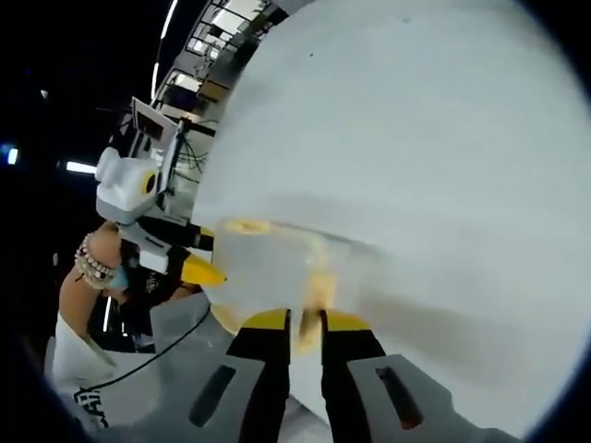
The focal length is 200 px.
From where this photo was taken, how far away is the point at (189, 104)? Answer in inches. Roughly 151.4 inches.
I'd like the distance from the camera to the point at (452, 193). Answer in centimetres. Roughly 12.3 centimetres.
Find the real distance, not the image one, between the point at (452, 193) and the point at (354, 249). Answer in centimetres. Roughly 10.4 centimetres.
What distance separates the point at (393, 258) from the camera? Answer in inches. Roughly 6.0 inches.
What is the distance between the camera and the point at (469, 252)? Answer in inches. Roughly 4.2 inches.
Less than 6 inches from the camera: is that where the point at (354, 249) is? No.
